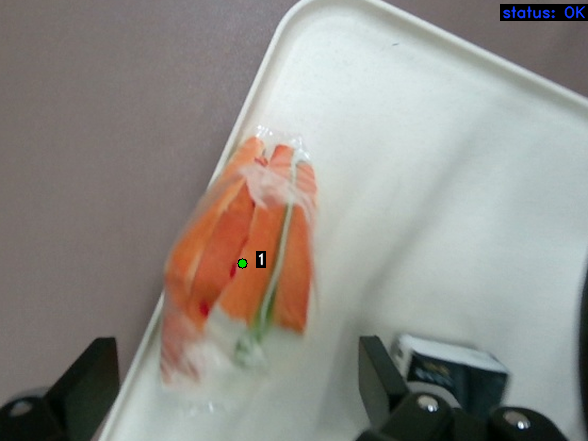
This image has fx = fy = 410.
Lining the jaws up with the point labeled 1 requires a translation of 0 centimeters to the right and 3 centimeters up.
